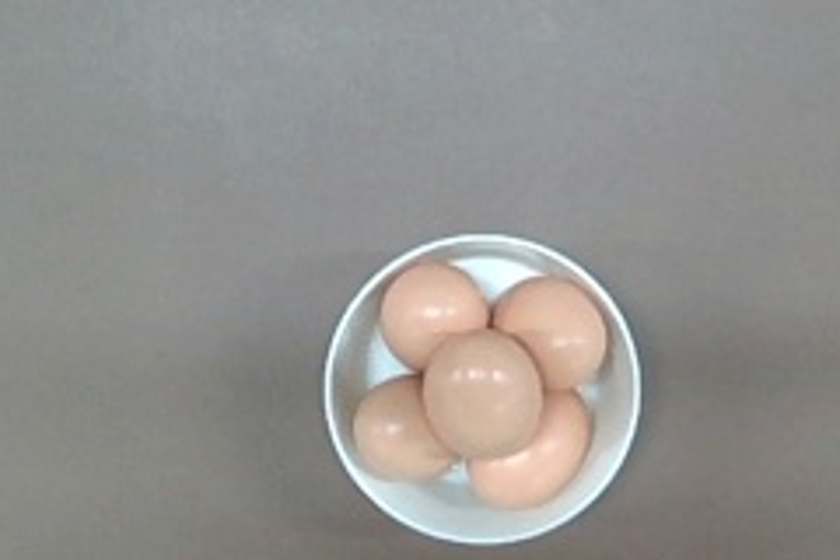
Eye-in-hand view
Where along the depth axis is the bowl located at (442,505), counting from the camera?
53.2 centimeters
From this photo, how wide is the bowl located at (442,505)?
12.1 centimeters
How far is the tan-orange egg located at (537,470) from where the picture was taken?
51.6 centimeters
